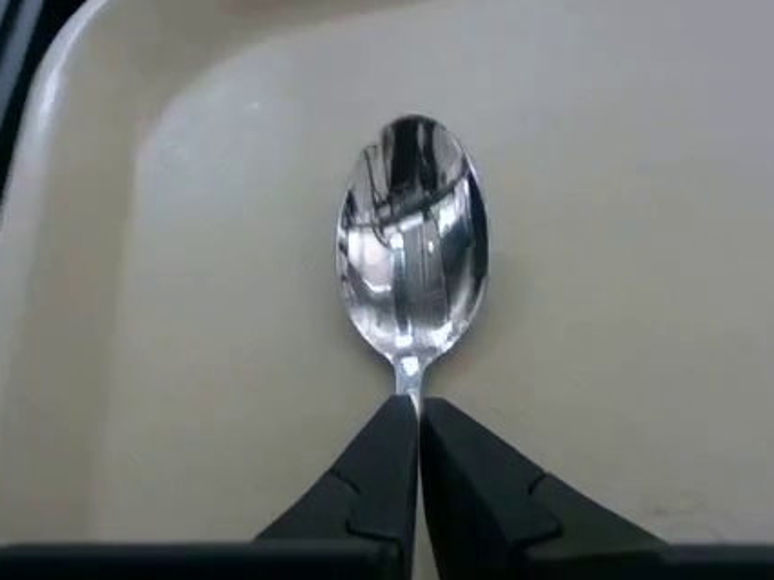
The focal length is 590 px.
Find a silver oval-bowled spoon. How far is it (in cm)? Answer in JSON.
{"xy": [415, 224], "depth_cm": 12.9}
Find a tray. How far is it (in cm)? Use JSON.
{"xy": [696, 124], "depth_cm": 15.2}
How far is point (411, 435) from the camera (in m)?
0.087
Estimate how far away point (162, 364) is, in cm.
13.8
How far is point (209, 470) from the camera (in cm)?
12.5
